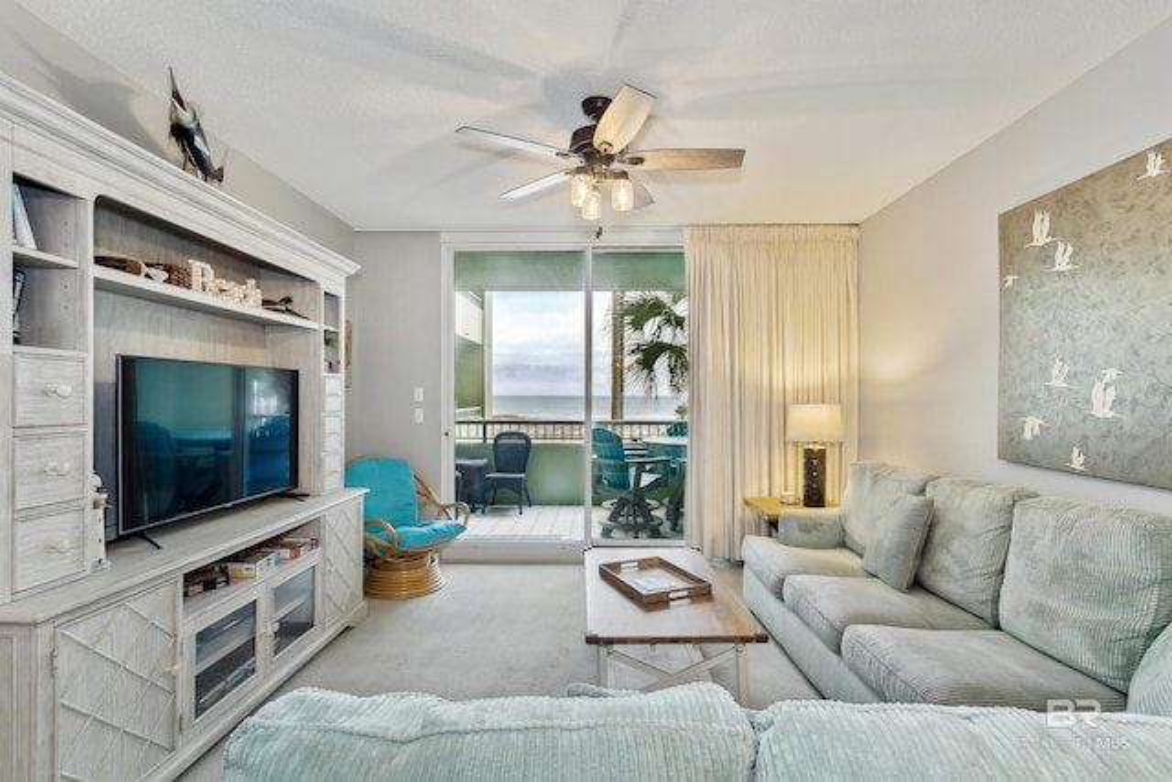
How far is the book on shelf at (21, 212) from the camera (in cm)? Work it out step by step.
Edge pixels: (13, 184), (33, 249)
Real size ≈ 19.7 cm
Size in pixels = √((33 - 13)² + (249 - 184)²) = 68 px
Focal length ≈ 540 px
Distance = focal length × real size / size in pixels = 540 × 19.7 / 68 = 156.4 cm
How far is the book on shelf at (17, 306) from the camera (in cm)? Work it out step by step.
Edge pixels: (19, 269), (18, 343)
Real size ≈ 21.7 cm
Size in pixels = √((19 - 18)² + (343 - 269)²) = 74 px
Distance = focal length × real size / size in pixels = 540 × 21.7 / 74 = 158.4 cm
